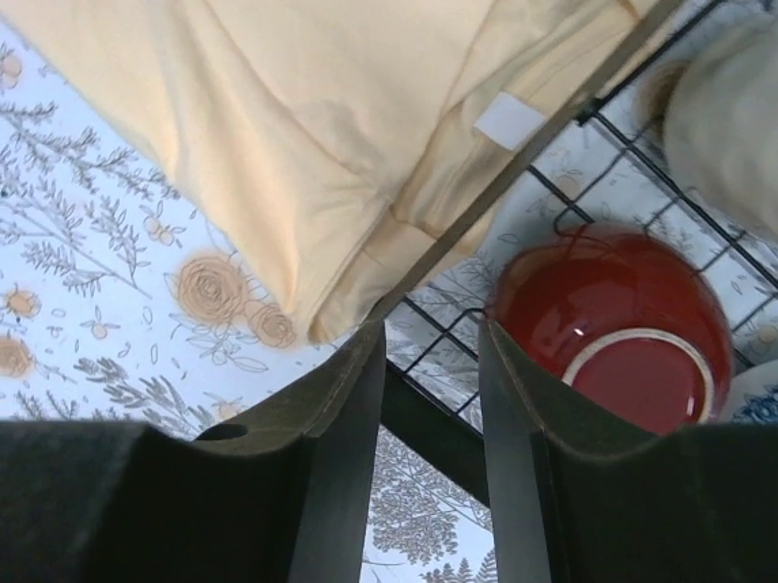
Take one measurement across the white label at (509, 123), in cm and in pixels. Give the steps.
Physical size ≈ 2.3 cm
Edges: (496, 141), (523, 104)
Size in the image = √((523 - 496)² + (141 - 104)²) = 46 px
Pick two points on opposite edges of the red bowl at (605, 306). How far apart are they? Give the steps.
Physical size ≈ 10.3 cm
Edges: (525, 252), (726, 388)
Size in the image = √((726 - 525)² + (388 - 252)²) = 243 px
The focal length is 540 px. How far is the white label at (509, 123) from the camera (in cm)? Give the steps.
Distance from the camera = focal length · physical size / size in the image = 540 · 2.3 / 46 = 27.0 cm
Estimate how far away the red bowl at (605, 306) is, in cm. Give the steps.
Distance from the camera = focal length · physical size / size in the image = 540 · 10.3 / 243 = 22.9 cm
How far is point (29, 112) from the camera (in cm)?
28.1
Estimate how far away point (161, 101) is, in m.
0.266
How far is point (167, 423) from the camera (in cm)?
32.8
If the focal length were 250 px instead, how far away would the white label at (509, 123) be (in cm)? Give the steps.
Distance from the camera = focal length · physical size / size in the image = 250 · 2.3 / 46 = 12.5 cm
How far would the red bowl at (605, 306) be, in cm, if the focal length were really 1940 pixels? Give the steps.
Distance from the camera = focal length · physical size / size in the image = 1940 · 10.3 / 243 = 82.2 cm
